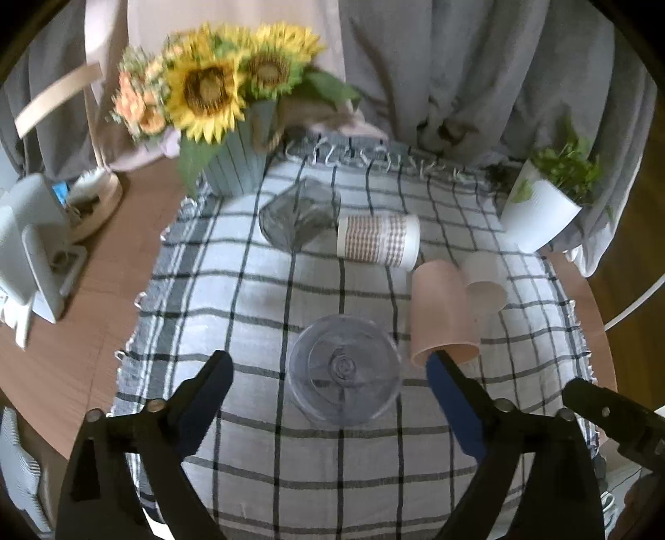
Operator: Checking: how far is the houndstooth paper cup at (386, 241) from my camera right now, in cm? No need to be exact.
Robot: 28 cm
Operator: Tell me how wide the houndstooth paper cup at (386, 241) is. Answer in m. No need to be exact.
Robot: 0.06 m
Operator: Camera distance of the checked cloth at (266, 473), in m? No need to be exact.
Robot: 0.18 m
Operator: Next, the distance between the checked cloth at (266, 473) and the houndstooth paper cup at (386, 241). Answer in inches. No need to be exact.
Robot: 11 in
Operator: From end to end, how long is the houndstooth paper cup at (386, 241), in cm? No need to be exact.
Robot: 9 cm
